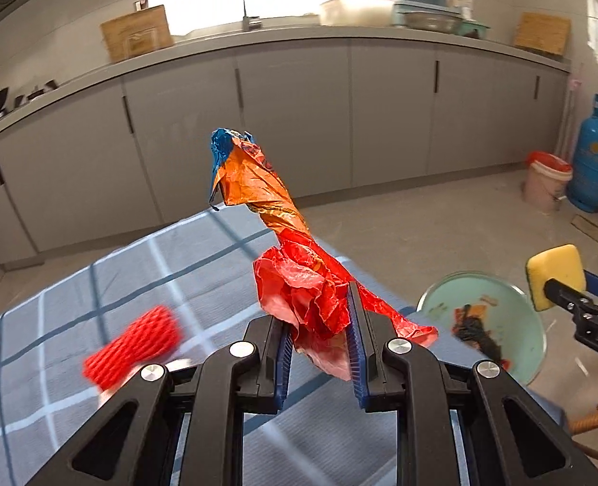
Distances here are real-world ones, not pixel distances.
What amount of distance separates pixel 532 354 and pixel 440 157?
118.6cm

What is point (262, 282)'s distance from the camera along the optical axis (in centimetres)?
10.6

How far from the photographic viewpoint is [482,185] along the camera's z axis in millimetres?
1382

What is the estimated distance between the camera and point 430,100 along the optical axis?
3.604ft

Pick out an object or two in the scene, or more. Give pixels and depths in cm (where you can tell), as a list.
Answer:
- sink tap (246, 24): 111.2 cm
- sponge (557, 274): 19.1 cm
- red foam net (133, 353)
- checked tablecloth (80, 408)
- bowl (511, 326): 39.6 cm

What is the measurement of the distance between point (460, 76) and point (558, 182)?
70.3cm

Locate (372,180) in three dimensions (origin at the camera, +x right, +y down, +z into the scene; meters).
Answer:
(0.333, -0.284, 1.299)

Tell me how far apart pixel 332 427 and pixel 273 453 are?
50 mm

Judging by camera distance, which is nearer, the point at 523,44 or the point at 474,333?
the point at 474,333

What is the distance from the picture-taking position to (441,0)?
1.062 metres

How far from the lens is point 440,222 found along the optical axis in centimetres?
118.2

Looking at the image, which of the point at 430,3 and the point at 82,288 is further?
the point at 430,3

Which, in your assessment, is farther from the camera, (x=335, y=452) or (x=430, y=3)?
(x=430, y=3)

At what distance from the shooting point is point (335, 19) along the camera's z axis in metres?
0.902

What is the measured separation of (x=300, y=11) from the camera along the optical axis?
1219mm

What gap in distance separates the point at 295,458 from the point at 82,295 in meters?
0.329

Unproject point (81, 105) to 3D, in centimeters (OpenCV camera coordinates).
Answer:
(-84.2, -49.5, 80.9)

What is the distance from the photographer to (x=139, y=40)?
3.365ft
